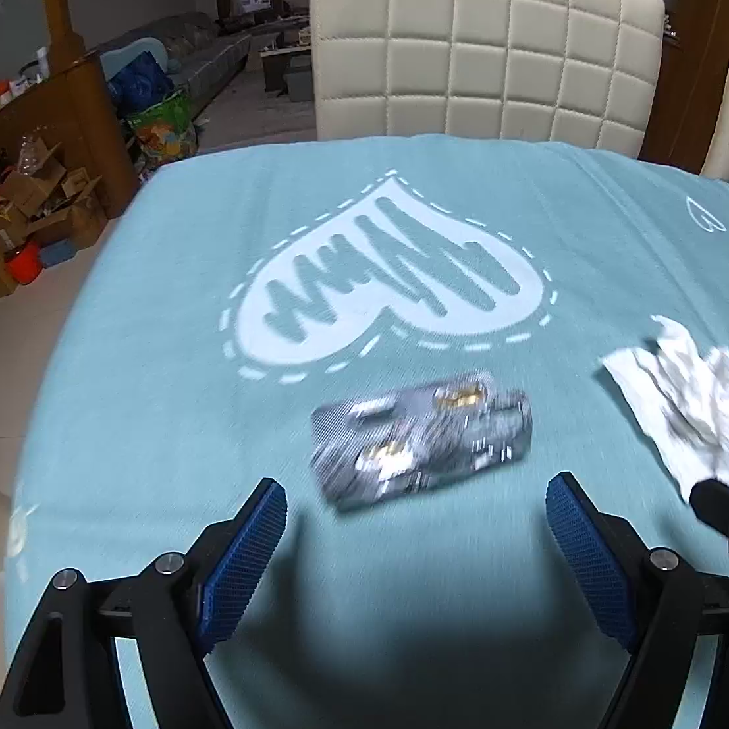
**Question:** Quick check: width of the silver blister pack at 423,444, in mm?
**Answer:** 36

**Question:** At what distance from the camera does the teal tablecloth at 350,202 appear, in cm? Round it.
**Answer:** 24

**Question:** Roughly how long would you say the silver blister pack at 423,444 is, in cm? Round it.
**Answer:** 7

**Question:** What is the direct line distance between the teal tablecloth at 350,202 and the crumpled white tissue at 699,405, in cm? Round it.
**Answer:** 22

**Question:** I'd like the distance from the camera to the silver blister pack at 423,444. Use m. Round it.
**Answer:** 0.13

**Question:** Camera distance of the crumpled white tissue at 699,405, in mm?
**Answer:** 141

